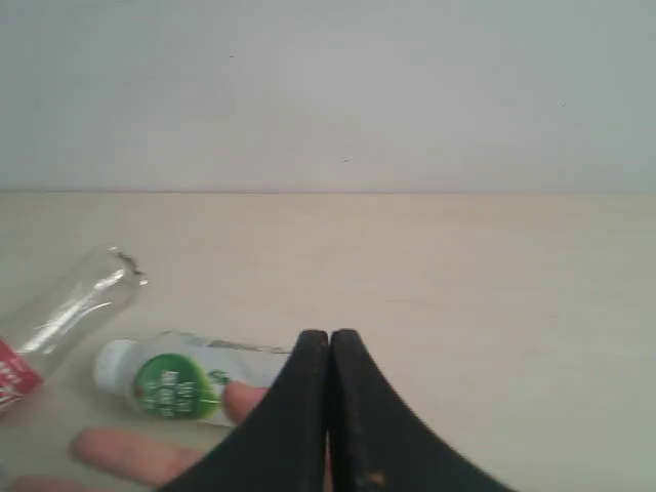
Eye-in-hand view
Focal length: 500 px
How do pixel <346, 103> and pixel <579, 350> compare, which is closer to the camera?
Pixel <579, 350> is the nearer one.

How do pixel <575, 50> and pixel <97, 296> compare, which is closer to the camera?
Pixel <575, 50> is the nearer one.

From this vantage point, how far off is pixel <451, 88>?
Pixel <451, 88> sits about 45.0 centimeters away.

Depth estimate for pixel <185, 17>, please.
Roughly 43.7 centimeters.

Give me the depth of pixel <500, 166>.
50.2 centimeters from the camera.

